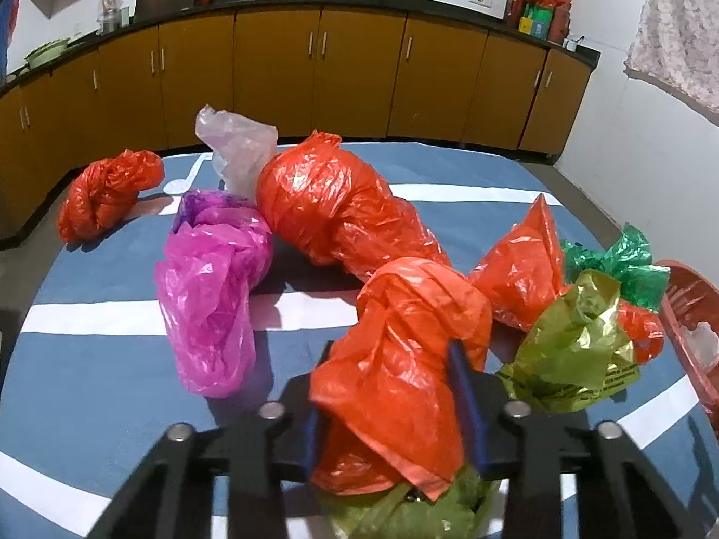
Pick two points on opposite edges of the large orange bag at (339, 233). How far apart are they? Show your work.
Actual size ≈ 6.3 cm
Opposite edges: (313, 262), (387, 183)
Apparent size = √((387 − 313)² + (262 − 183)²) = 108 px
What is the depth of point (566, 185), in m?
1.662
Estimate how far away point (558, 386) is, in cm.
11.3
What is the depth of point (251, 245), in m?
0.152
